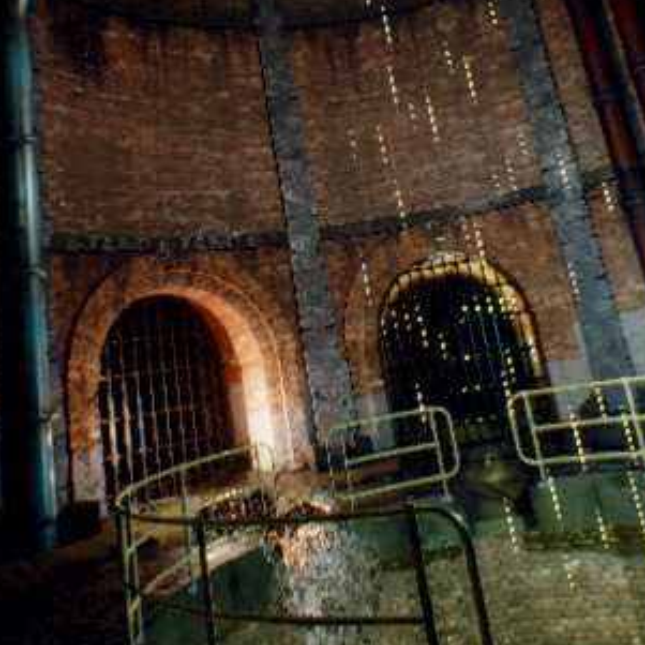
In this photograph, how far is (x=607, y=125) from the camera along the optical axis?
1243 centimetres

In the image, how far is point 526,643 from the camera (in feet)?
35.9

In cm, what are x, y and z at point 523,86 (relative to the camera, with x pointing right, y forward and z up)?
(422, 1363, 494)

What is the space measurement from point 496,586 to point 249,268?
6.98 m

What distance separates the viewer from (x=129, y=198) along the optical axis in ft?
41.9

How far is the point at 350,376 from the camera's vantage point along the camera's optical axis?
1424cm

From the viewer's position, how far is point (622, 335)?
13.1 m

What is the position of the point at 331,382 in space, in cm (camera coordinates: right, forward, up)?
(18, 1399, -106)

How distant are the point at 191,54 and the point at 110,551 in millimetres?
9542

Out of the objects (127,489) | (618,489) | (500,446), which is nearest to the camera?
(127,489)

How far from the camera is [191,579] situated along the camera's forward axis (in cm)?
837

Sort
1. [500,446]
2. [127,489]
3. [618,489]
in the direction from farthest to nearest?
[500,446] → [618,489] → [127,489]

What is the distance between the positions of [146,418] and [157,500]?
547cm

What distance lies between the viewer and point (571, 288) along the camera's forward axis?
1339 cm

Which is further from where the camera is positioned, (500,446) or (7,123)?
(500,446)

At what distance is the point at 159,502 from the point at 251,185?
22.6 feet

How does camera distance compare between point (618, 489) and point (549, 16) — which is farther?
point (549, 16)

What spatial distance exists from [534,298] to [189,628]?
887 cm

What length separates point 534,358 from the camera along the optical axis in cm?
2059

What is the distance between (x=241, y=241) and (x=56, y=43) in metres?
5.13

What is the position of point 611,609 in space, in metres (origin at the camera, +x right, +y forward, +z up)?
(4.05, 10.53, -3.87)

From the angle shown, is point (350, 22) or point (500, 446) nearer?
point (350, 22)

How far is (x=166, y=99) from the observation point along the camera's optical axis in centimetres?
1353
